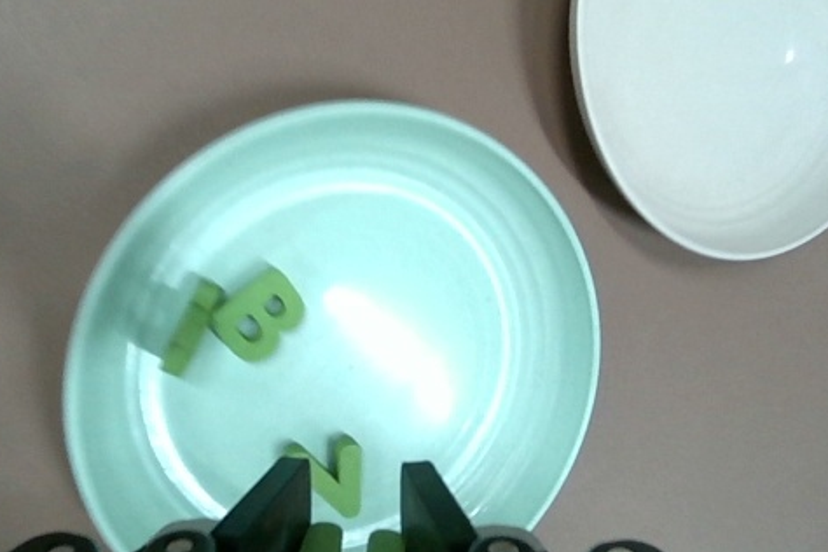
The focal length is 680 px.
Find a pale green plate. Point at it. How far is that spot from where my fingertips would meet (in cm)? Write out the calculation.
Where the fingertips would meet: pixel (356, 513), depth ≈ 16.4 cm
Pale green plate: pixel (446, 341), depth ≈ 28.1 cm
Ahead = object depth - fingertip depth = 28.1 - 16.4 = 11.7 cm
Right of the fingertips ≈ 3.0 cm
Down from the fingertips ≈ -2.7 cm
Distance = sqrt(ahead^2 + right^2 + down^2) = sqrt(11.7^2 + 3.0^2 + (-2.7)^2) = 12.4 cm
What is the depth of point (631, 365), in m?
0.326
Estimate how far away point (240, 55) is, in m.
0.240
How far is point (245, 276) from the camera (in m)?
0.246
